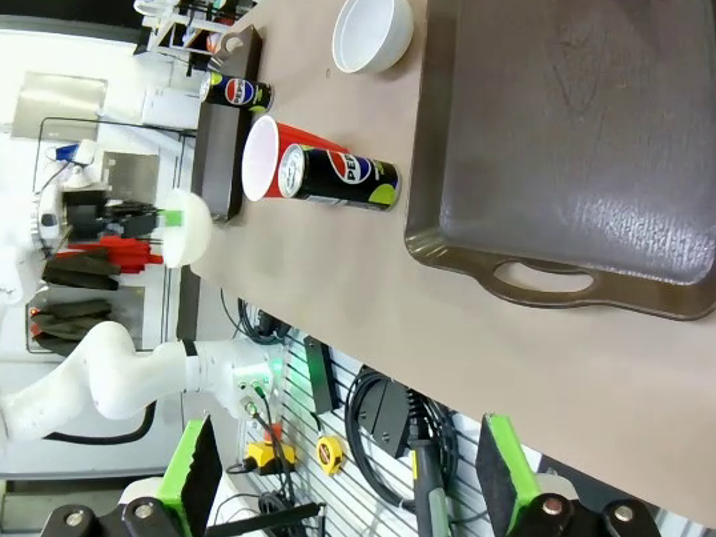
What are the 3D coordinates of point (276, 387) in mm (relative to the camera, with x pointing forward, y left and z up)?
(1003, 175, -253)

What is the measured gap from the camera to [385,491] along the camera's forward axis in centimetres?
70.3

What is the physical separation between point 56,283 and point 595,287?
4.201 metres

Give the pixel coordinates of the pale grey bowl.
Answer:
[373, 25]

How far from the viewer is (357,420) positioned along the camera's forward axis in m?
0.761

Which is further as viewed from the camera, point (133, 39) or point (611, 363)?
point (133, 39)

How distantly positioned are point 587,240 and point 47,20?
458.2cm

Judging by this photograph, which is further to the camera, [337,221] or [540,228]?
[337,221]

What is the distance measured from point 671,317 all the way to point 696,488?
11.4 centimetres

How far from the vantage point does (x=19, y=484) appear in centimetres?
384.6

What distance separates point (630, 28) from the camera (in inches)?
10.97

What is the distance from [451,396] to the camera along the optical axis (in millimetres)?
420

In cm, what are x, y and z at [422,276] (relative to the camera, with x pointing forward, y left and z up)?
(46.0, -6.2, -0.7)

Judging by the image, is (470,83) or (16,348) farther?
(16,348)

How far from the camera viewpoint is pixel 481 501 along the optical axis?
0.555 meters

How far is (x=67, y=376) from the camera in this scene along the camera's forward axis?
816 millimetres

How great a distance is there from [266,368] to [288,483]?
0.250 metres

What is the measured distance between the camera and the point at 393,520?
0.691 meters
